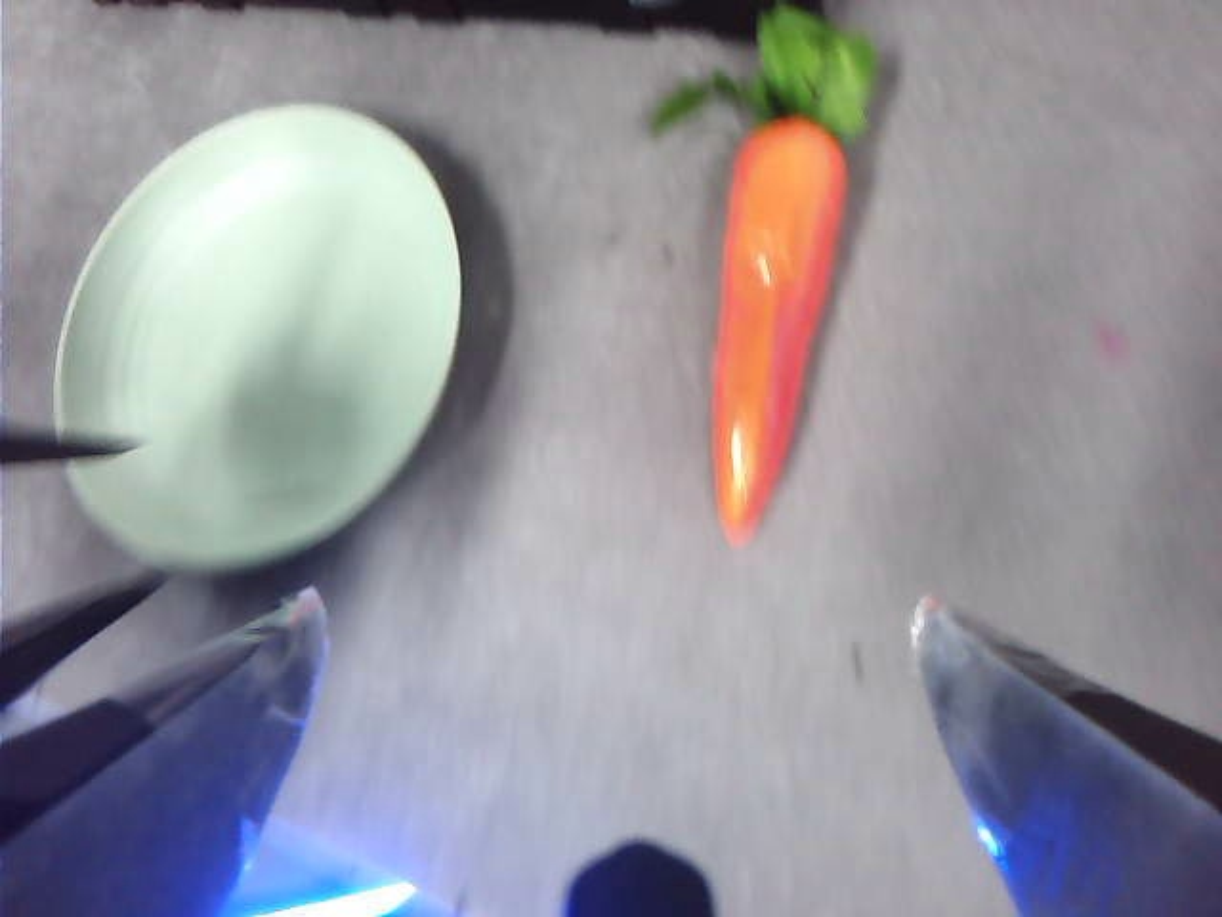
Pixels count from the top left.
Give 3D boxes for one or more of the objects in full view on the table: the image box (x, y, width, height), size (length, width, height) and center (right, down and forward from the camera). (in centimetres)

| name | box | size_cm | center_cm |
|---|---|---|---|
| orange carrot | [655, 6, 219, 538] | [18.3, 6.7, 3.9] | [4.5, -6.7, 30.8] |
| light green plate | [55, 105, 405, 464] | [19.2, 19.0, 2.4] | [-15.4, -5.2, 37.5] |

